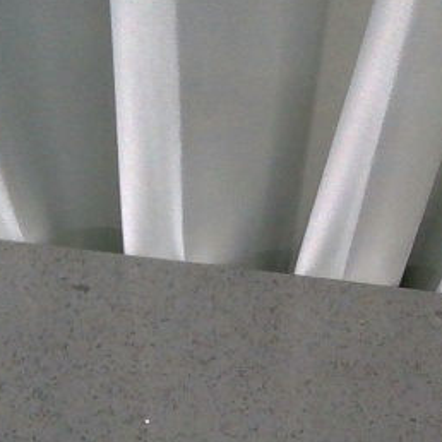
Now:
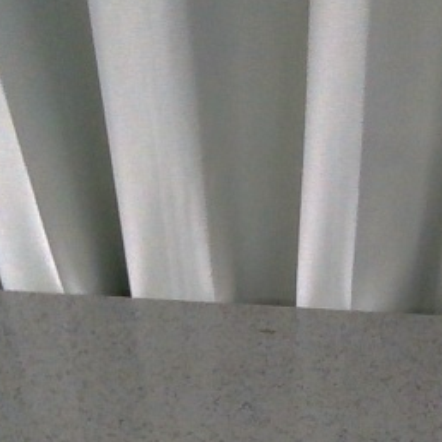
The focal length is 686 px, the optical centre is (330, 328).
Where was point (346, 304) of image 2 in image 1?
[180, 254]
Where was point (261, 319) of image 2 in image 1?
[76, 270]
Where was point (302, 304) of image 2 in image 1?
[129, 250]
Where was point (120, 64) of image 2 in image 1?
out of view
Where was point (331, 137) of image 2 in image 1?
[142, 76]
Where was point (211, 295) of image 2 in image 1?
[19, 235]
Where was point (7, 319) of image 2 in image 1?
out of view
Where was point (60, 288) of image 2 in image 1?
out of view
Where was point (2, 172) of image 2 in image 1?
out of view
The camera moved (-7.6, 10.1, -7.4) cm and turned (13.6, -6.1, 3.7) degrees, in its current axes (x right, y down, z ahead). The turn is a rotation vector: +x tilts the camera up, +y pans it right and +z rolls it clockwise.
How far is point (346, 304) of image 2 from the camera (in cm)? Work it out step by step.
In image 1: (180, 254)
Lens distortion: small
Corrected for the turn = (180, 254) rotated by (-13.6, 6.1, -3.7) degrees = (256, 425)
Disparity in y = 425 - 304 = 121 px
Pixels from centre = 425 - 328 = 97 px
Depth = (focal length · move down - pixels from centre · move ahead) / disparity = (686 · 10.1 - 97 · (-7.4)) / 121 = (6928.6 - (-717.8)) / 121 = 7646.4 / 121 = 63.2 cm
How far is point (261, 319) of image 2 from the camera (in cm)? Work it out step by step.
In image 1: (76, 270)
Lens distortion: small
Corrected for the turn = (76, 270) rotated by (-13.6, 6.1, -3.7) degrees = (156, 447)
Disparity in y = 447 - 319 = 128 px
Pixels from centre = 447 - 328 = 119 px
Depth = (focal length · move down - pixels from centre · move ahead) / disparity = (686 · 10.1 - 119 · (-7.4)) / 128 = (6928.6 - (-880.6)) / 128 = 7809.2 / 128 = 61.0 cm
